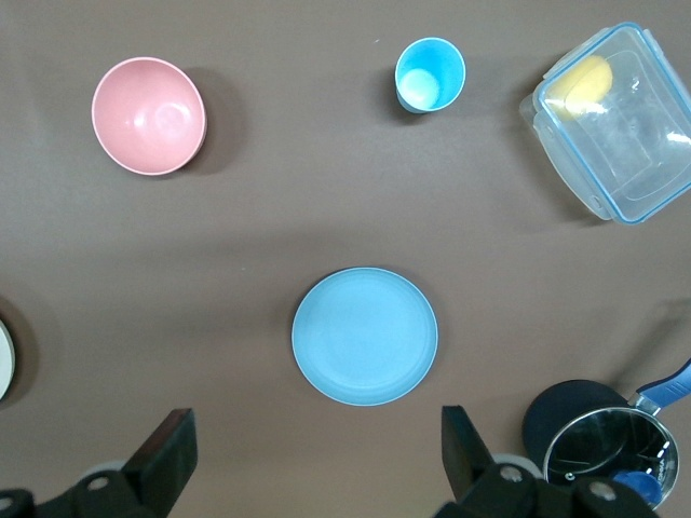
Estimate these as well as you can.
the spot at pixel <614, 29>-to-spot at pixel <341, 36> depth gap: 74mm
camera depth of the spot at pixel <154, 171>: 534mm
the spot at pixel <239, 24> depth (from camera): 524mm
the spot at pixel <373, 198> depth from viewpoint: 559mm
the spot at pixel <27, 179> camera distance: 563mm
